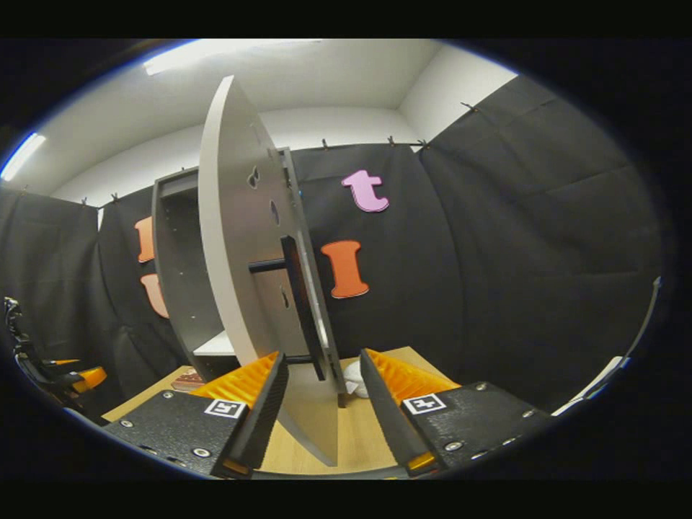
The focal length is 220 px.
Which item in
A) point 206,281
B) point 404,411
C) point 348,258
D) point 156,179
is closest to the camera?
point 404,411

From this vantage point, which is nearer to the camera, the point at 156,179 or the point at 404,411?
the point at 404,411

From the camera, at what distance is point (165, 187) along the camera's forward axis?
43.6 centimetres

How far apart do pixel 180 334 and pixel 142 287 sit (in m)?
0.694

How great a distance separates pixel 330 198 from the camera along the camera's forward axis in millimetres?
1036

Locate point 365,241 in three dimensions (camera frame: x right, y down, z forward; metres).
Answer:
(0.096, -0.096, 1.041)

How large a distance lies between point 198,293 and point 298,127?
1.304 meters

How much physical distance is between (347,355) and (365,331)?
16.4cm

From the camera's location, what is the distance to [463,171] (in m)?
0.954

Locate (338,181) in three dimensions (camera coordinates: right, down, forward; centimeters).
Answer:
(-2.6, -45.4, 104.9)

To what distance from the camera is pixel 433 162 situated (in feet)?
3.566

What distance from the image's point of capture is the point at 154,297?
0.801 metres

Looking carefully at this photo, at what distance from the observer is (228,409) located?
0.055 meters

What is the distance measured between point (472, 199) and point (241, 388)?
1.231 meters

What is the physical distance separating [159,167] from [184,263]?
1.024 metres

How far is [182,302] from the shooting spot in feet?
1.669

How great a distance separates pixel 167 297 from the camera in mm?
441

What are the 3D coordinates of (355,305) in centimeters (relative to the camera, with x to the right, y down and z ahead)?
(4.9, 24.3, 101.4)

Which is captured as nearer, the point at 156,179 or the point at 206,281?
the point at 156,179

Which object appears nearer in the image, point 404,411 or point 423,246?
point 404,411

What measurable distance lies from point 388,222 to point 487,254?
56.9 cm

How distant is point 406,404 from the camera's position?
67 millimetres

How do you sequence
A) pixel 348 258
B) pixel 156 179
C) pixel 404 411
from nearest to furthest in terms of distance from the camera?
pixel 404 411, pixel 156 179, pixel 348 258
